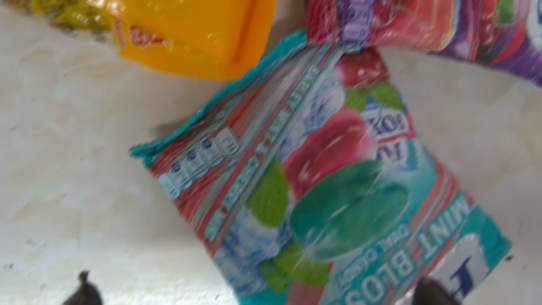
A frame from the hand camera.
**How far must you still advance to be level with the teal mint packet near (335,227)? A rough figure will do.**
4cm forward.

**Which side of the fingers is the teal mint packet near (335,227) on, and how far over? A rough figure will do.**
For the teal mint packet near (335,227): 3cm right.

